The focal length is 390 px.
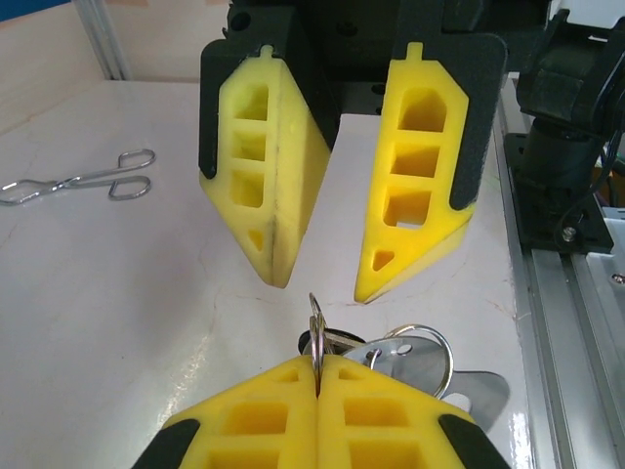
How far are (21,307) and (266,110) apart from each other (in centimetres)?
32.1

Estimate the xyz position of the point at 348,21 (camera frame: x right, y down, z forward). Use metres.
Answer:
(0.010, -0.061, 0.109)

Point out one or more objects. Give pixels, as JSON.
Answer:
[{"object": "silvery keyring", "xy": [316, 318]}, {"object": "flat silver blade", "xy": [422, 354]}]

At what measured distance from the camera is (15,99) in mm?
629

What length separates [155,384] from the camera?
256 millimetres

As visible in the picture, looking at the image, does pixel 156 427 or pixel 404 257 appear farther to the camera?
pixel 156 427

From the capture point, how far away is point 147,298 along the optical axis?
314 millimetres

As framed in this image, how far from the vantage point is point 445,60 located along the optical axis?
8.8 cm

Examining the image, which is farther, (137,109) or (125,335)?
(137,109)

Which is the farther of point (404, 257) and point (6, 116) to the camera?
point (6, 116)

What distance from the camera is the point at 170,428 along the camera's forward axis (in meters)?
0.063

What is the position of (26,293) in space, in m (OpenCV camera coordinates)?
(-0.246, 0.051, 0.327)

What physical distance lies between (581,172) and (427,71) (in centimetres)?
33.9

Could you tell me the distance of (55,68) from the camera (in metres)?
0.690

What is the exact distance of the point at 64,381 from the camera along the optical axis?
26.1cm

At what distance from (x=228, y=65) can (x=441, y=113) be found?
0.059 m

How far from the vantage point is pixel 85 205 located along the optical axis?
0.422m

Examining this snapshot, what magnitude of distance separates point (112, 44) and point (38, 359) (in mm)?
705
